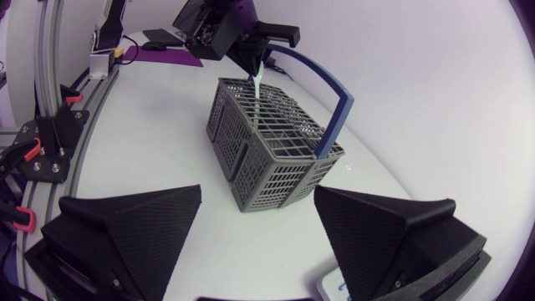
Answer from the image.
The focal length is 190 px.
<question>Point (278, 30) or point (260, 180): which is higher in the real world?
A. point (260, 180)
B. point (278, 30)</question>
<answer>B</answer>
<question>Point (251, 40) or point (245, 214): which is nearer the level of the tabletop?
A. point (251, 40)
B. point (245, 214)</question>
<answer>B</answer>
